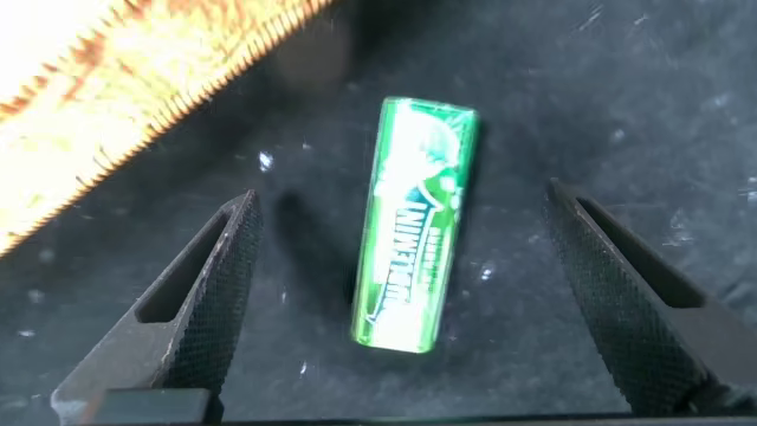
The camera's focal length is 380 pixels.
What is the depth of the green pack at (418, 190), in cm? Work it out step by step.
Actual size ≈ 8.0 cm
Edges: (393, 349), (432, 102)
Size in pixels = √((432 − 393)² + (349 − 102)²) = 250 px
Depth = focal length × actual size ÷ size in pixels = 380 × 8.0 ÷ 250 = 12.2 cm
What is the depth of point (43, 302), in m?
0.145
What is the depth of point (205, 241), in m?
0.099
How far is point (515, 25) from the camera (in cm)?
12.7
